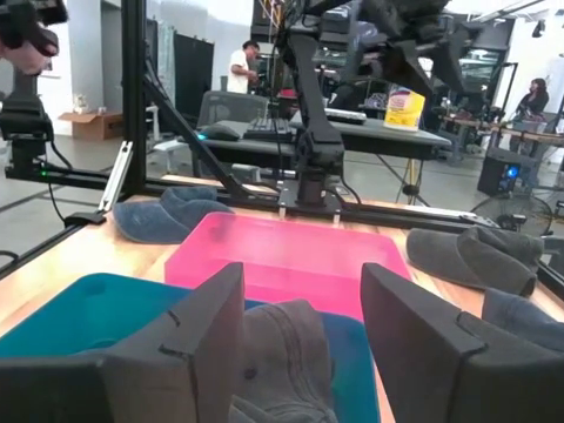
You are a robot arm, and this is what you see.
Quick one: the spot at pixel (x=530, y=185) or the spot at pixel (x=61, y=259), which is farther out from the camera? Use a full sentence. Comparing the spot at pixel (x=61, y=259) with the spot at pixel (x=530, y=185), the object at greater depth is the spot at pixel (x=530, y=185).
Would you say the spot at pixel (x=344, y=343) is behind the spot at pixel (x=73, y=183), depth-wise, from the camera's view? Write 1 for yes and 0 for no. 0
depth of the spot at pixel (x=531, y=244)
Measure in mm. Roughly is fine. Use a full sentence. In camera coordinates, the spot at pixel (x=531, y=244) has a depth of 598mm.
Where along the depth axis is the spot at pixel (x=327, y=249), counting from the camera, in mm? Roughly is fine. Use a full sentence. The depth of the spot at pixel (x=327, y=249) is 534mm.
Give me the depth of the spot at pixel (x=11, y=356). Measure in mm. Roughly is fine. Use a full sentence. The scene depth at the spot at pixel (x=11, y=356) is 254mm.
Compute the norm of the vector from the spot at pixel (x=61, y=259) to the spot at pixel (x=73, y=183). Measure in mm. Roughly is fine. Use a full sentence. A string stretched from the spot at pixel (x=61, y=259) to the spot at pixel (x=73, y=183) would measure 355mm.
